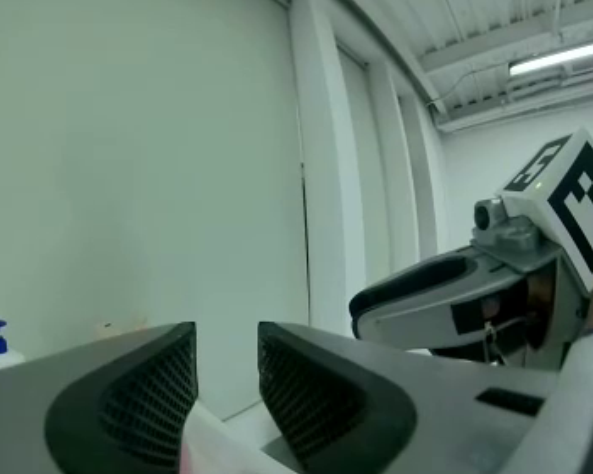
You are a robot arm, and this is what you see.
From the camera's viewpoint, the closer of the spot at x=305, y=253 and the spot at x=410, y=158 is the spot at x=305, y=253.
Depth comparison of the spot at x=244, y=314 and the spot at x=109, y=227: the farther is the spot at x=244, y=314.
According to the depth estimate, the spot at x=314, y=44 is 121.5 cm from the camera.
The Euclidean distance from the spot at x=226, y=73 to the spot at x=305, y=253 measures 89.8 cm.
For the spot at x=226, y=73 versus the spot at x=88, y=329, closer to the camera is the spot at x=88, y=329.
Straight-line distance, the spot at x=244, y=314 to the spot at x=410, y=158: 255.3 cm.
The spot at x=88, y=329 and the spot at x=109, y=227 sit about 28.4 cm from each other.
